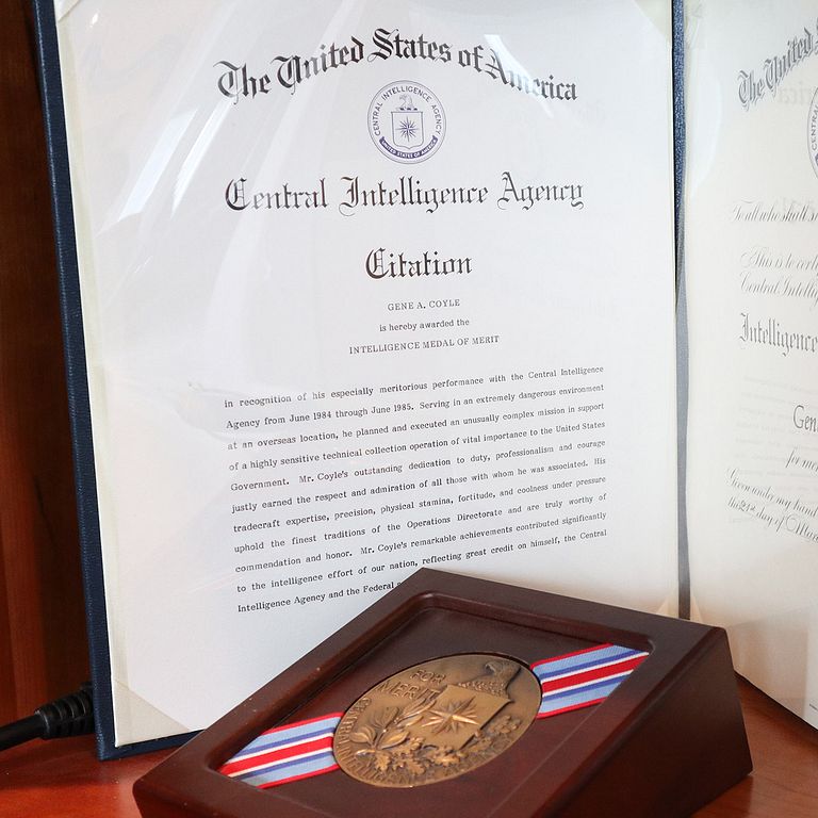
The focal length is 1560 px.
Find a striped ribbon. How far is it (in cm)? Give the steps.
Position in the image: (317, 734)
Endpoints: (222, 772), (643, 660)
Size in pixels = √((643 − 222)² + (772 − 660)²) = 436 px
Actual size ≈ 15.0 cm
Distance = focal length × actual size / size in pixels = 1560 × 15.0 / 436 = 53.7 cm
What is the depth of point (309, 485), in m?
0.609
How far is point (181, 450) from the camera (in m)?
0.592
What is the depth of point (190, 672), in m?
0.603
